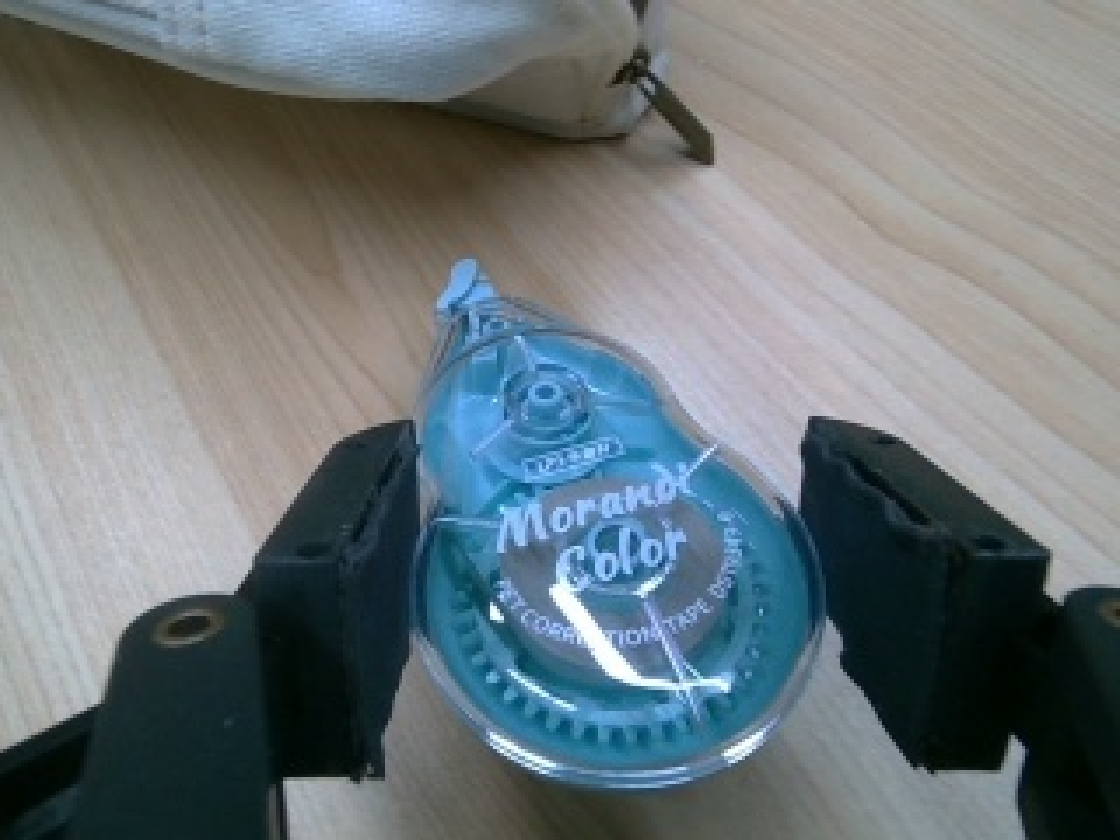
the correction tape at pixel [610, 596] width estimate (inches) = 2
measured depth of the correction tape at pixel [610, 596] (inches) = 3
